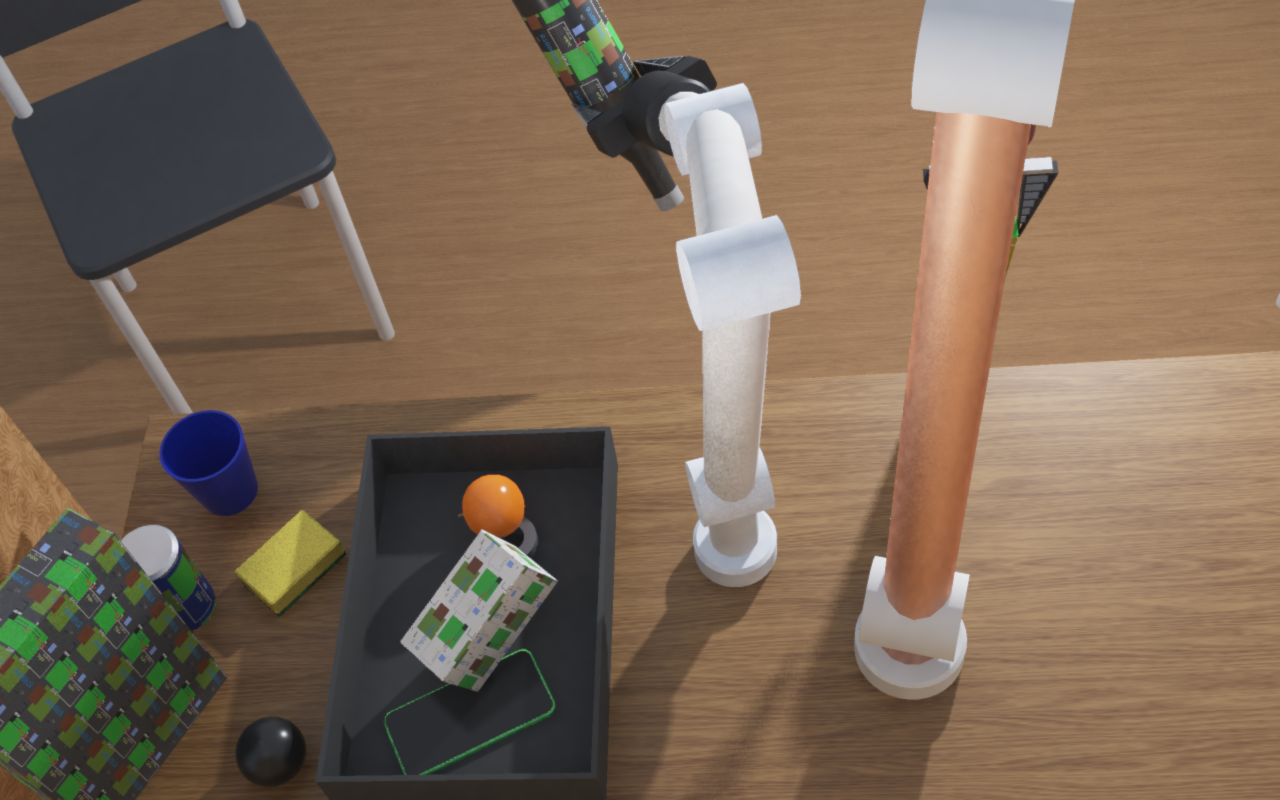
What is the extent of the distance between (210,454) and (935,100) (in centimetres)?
99.3

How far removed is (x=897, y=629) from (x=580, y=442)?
0.404m

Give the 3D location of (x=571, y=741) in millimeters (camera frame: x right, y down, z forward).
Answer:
(-66, 331, 1446)

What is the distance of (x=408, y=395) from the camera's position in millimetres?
2638

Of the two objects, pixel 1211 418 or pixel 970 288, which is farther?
pixel 1211 418

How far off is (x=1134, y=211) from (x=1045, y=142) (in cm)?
22.7

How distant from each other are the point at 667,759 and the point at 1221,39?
2153mm

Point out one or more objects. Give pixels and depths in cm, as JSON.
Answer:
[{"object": "box", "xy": [478, 612], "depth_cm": 142.2}, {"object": "ball", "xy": [270, 751], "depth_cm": 140.5}]

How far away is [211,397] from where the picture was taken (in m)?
2.678

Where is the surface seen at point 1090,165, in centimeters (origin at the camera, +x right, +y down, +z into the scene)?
(84.1, -43.8, 278.7)

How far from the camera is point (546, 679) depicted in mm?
1485

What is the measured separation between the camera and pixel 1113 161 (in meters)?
2.787

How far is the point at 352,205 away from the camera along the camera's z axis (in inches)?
114.58

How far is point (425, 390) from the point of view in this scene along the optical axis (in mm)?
2641

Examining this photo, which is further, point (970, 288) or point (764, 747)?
point (764, 747)

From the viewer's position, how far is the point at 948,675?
1.416m

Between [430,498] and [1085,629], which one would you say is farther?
[430,498]

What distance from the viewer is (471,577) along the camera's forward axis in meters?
1.437
